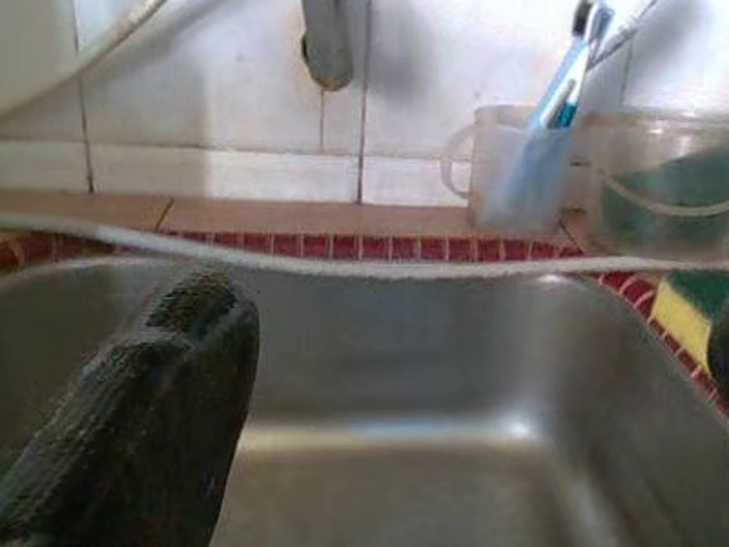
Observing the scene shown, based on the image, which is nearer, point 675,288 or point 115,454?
point 115,454

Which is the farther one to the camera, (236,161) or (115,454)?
(236,161)

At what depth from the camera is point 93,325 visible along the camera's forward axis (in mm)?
465

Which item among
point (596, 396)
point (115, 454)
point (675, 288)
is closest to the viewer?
point (115, 454)

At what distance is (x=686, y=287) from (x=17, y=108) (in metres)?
0.432

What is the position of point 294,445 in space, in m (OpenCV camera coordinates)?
(-0.047, 0.116, 0.506)

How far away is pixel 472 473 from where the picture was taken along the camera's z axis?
1.635ft

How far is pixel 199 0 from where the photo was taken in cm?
47.9

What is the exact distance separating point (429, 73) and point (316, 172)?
10.6 cm

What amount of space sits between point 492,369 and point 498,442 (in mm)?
53

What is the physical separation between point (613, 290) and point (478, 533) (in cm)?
17.4

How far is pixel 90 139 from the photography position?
514mm

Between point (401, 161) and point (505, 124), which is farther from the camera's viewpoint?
point (401, 161)

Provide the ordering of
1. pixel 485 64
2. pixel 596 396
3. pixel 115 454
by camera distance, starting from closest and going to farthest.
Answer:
pixel 115 454 < pixel 596 396 < pixel 485 64

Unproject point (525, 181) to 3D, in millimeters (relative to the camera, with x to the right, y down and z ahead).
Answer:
(107, -61, 478)

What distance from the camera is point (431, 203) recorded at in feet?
1.777

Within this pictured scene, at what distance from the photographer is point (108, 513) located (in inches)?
2.53

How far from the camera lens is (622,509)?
0.425 m

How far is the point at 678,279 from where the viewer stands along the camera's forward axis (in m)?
0.386

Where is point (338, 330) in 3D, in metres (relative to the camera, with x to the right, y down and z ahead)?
(-0.017, 0.037, 0.485)

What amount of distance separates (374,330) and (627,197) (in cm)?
18.3

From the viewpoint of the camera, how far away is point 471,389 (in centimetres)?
50.5

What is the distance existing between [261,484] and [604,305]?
250mm
